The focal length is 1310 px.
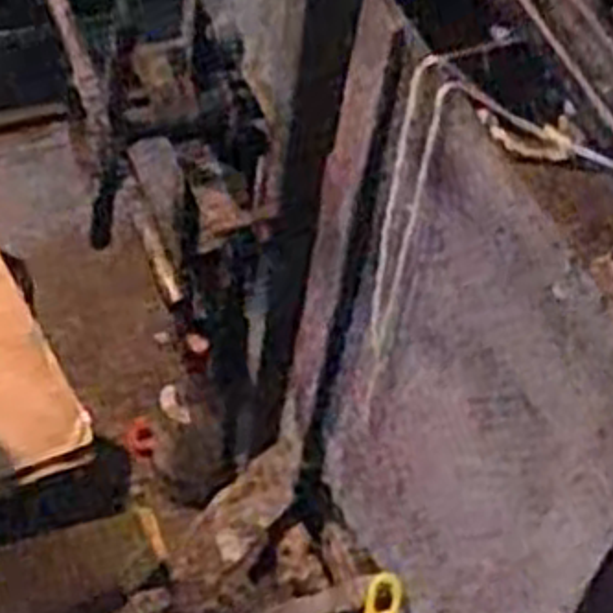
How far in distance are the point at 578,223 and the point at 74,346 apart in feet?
4.091

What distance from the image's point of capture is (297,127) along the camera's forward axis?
4.207ft

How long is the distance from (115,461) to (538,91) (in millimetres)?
1164

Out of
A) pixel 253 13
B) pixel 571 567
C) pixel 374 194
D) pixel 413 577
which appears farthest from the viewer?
pixel 253 13

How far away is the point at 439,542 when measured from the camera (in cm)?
69.0

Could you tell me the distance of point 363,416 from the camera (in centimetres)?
74.0

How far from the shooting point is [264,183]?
1325mm

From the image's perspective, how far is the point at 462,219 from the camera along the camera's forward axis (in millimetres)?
573

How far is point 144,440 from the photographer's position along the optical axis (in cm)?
166.5

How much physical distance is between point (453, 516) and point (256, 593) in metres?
0.182

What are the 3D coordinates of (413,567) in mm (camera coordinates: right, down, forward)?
(58, 142, 718)

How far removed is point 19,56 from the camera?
220.5 cm

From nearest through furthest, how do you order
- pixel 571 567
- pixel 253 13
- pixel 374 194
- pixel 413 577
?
pixel 571 567, pixel 374 194, pixel 413 577, pixel 253 13

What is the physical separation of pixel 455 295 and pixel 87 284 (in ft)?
3.960

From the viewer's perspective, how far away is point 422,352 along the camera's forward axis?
2.139ft

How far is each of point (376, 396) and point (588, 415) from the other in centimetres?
21.6

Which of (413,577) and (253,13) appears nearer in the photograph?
(413,577)

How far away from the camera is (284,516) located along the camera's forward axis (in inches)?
33.04

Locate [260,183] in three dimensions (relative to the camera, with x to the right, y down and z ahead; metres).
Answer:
(-0.047, -0.125, 1.327)

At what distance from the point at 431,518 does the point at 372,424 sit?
64 mm

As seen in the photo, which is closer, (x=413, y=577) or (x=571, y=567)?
(x=571, y=567)

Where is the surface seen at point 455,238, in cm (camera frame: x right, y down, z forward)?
(6.7, -3.1, 58.7)
